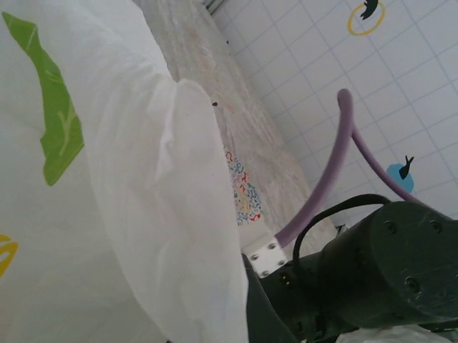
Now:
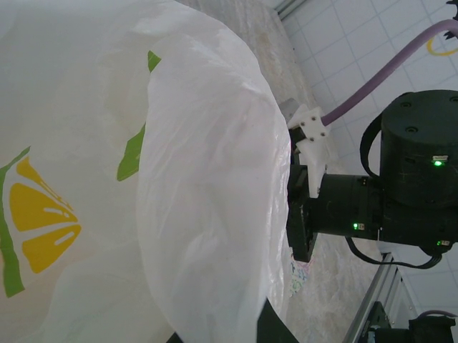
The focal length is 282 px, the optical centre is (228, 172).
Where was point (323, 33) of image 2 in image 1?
[253, 23]
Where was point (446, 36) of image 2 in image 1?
[362, 17]
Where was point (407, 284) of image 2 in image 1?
hidden
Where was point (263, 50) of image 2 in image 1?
[194, 46]
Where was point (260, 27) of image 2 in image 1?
[187, 23]
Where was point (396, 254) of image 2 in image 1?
[350, 226]
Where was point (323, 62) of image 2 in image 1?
[258, 52]
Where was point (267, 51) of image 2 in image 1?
[198, 47]
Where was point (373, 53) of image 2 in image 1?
[302, 38]
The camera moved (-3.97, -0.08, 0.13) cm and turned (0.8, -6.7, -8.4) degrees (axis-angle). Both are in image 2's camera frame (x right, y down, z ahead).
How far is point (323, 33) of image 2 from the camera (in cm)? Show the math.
In image 1: (253, 23)
Lens distortion: small
Corrected for the turn = (253, 23) rotated by (-0.8, 6.7, 8.4) degrees = (308, 33)
Shift in x = 308 - 323 = -15 px
Pixels from centre = 308 - 228 = 80 px
Depth = (focal length * move right - pixels from centre * move ahead) / shift = (282 * (-3.97) - 80 * 0.13) / (-15) = (-1119.54 - 10.4) / (-15) = -1129.94 / (-15) = 75.3 cm
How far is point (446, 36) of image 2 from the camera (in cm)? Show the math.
In image 1: (362, 17)
Lens distortion: small
Corrected for the turn = (362, 17) rotated by (-0.8, 6.7, 8.4) degrees = (427, 36)
Shift in x = 427 - 446 = -19 px
Pixels from centre = 427 - 228 = 199 px
Depth = (focal length * move right - pixels from centre * move ahead) / shift = (282 * (-3.97) - 199 * 0.13) / (-19) = (-1119.54 - 25.87) / (-19) = -1145.41 / (-19) = 60.3 cm
